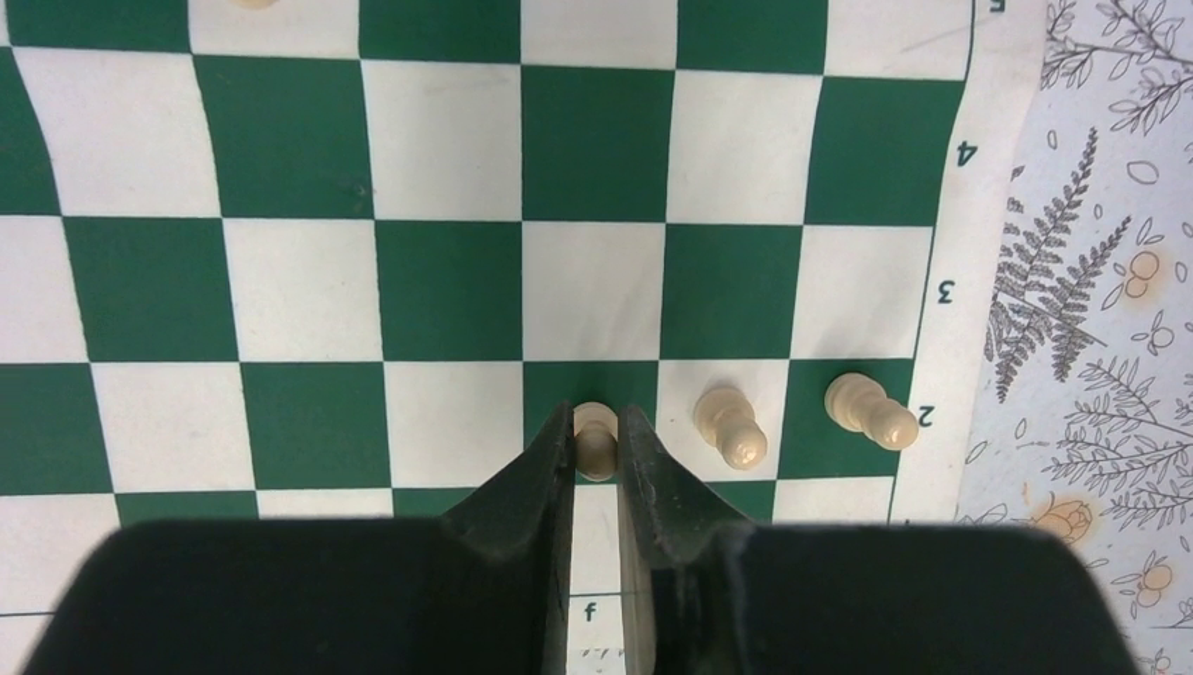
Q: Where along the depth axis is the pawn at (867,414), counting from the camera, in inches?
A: 6.2 in
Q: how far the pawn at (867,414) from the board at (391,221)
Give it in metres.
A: 0.131 m
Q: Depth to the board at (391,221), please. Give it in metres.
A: 0.152 m
